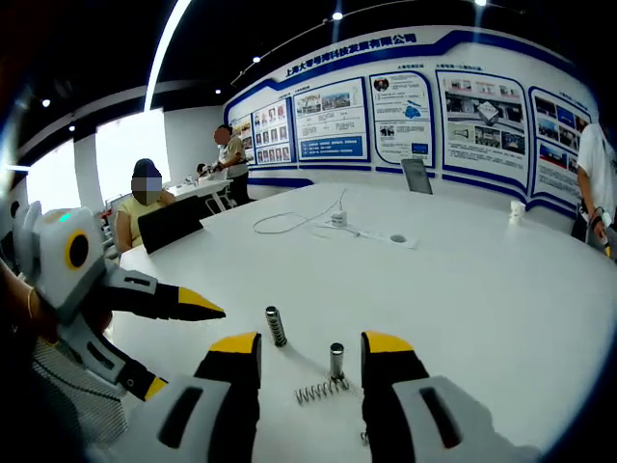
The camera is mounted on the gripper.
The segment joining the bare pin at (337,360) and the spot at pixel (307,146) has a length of 295.2cm.
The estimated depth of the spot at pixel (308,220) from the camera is 61.7cm.
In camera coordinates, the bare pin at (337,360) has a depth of 15.0cm.
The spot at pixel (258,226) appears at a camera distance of 60.4cm.
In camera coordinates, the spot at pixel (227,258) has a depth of 42.9cm.
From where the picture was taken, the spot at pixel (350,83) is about 186.2cm away.
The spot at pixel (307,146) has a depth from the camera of 272.4cm.
